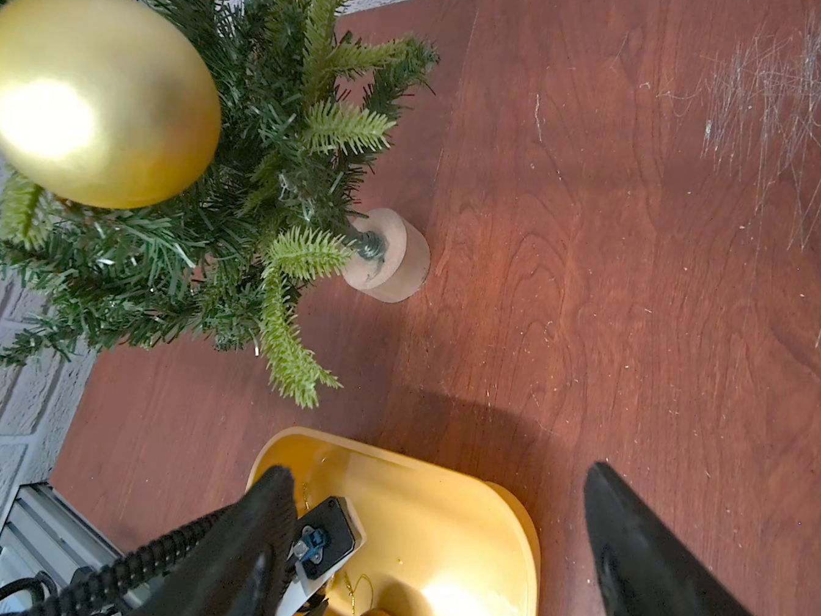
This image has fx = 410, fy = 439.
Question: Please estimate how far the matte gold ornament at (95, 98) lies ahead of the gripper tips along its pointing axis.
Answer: Roughly 4.5 centimeters

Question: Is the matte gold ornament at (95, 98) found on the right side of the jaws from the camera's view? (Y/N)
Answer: N

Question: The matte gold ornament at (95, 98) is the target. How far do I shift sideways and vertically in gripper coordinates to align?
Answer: 8.7 centimeters left / 7.5 centimeters up

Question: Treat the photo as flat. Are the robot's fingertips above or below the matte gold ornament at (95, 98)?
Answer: Below

